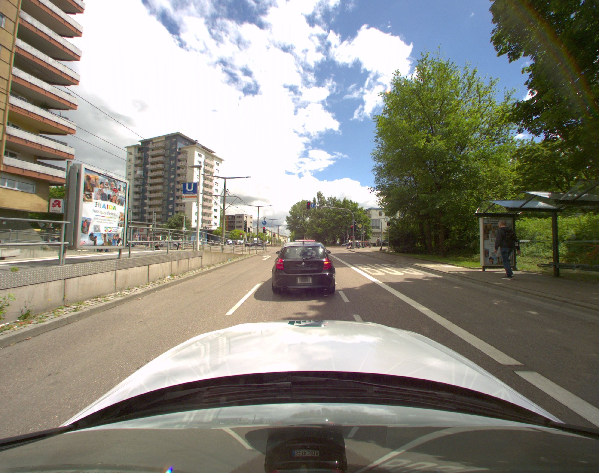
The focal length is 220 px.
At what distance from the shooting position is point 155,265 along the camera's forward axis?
7.31 metres

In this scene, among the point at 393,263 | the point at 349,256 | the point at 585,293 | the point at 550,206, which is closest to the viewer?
the point at 585,293

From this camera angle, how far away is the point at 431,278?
26.8ft

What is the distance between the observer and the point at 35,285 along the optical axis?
4.07m

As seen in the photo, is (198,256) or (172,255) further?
(198,256)

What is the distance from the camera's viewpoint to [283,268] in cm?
568

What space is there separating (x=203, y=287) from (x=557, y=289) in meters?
9.71

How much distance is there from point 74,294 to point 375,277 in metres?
8.48

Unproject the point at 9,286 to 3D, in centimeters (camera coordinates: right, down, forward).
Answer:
(-485, 84, 369)

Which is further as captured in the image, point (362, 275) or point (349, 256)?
point (349, 256)

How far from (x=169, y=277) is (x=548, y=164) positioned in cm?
3231

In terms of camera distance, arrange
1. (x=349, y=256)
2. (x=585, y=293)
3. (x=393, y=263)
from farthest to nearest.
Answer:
(x=349, y=256) > (x=393, y=263) > (x=585, y=293)

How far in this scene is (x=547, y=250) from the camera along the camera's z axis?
1205 centimetres

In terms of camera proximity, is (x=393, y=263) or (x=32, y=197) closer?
(x=393, y=263)

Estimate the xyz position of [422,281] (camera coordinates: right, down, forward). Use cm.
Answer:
(405, 155, 765)

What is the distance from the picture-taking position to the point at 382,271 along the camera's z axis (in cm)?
998

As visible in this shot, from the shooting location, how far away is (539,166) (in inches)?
849

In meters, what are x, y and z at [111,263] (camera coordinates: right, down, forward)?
(-4.83, 0.71, 5.64)

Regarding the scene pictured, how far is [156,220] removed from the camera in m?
10.5

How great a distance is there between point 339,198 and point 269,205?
28.8m

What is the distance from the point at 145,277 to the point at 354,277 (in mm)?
6988

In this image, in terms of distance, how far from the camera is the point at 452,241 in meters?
20.2

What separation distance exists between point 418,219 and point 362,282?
15022 millimetres
